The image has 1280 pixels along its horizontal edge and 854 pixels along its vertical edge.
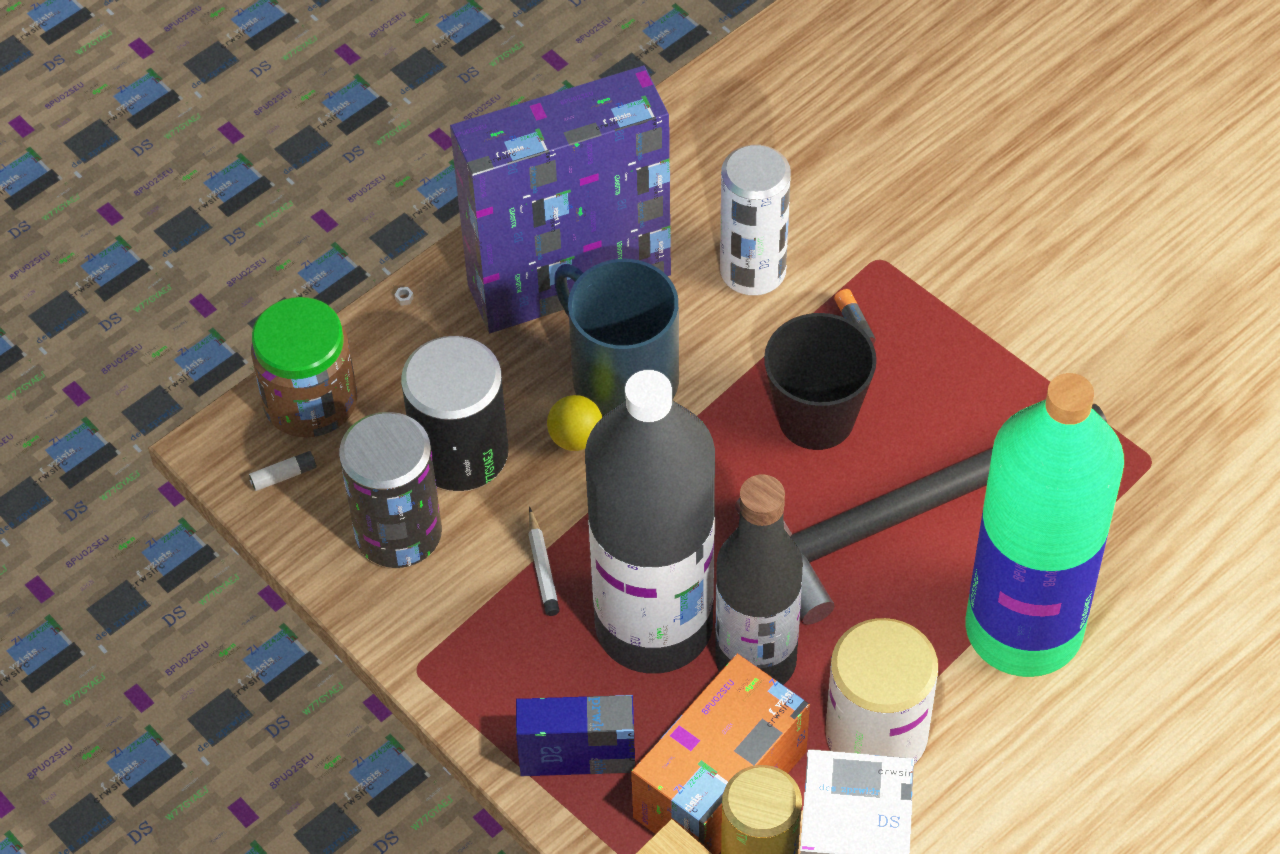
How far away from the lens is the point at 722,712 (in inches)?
79.28

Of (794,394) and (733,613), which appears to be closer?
(733,613)

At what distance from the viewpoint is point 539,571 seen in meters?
2.156

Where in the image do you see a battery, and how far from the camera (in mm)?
(282,470), 2203 mm

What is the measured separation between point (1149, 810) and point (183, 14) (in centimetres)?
190.4

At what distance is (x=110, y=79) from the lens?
347.2 cm

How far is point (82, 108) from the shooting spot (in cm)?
344.8

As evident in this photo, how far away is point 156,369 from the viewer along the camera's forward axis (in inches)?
127.61

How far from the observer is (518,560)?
7.125 ft

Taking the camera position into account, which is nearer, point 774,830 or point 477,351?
point 774,830

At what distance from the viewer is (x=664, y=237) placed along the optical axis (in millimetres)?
2266

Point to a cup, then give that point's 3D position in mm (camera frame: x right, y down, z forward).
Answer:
(819, 377), at (139, -38, 2240)

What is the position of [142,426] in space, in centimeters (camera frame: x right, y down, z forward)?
(-55.2, -0.1, 320.0)

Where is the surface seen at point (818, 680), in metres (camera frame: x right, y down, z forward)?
(0.131, 0.186, 2.112)

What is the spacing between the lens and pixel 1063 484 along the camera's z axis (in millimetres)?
1905

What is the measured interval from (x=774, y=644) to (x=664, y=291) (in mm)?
310

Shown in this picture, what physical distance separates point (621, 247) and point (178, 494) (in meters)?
1.043

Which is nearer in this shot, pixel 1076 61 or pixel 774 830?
pixel 774 830

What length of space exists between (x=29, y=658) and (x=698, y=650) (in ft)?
3.791
